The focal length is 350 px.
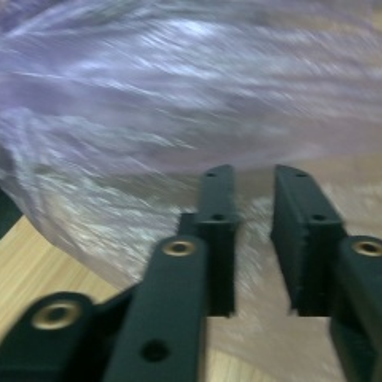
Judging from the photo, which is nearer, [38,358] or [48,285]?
[38,358]

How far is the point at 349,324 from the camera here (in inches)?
2.58

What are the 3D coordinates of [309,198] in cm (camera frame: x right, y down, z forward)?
(3.1, 0.2, 8.7)

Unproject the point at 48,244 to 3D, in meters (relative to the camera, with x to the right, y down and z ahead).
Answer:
(-0.169, 0.064, 0.430)

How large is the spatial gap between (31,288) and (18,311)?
0.025 metres

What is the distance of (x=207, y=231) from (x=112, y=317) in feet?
0.090

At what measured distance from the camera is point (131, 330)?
0.053 meters

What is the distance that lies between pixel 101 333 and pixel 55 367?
13mm

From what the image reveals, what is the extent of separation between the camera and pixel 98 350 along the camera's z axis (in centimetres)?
6.1

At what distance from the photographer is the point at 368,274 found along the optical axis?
60 millimetres

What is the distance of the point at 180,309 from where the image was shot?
0.056m

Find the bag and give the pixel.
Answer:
(207, 96)

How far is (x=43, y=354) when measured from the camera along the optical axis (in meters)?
0.052

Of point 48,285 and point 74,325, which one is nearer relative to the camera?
point 74,325

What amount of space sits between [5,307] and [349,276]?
41.0 centimetres

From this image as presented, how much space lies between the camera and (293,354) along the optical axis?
0.703 ft

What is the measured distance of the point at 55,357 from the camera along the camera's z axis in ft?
0.169
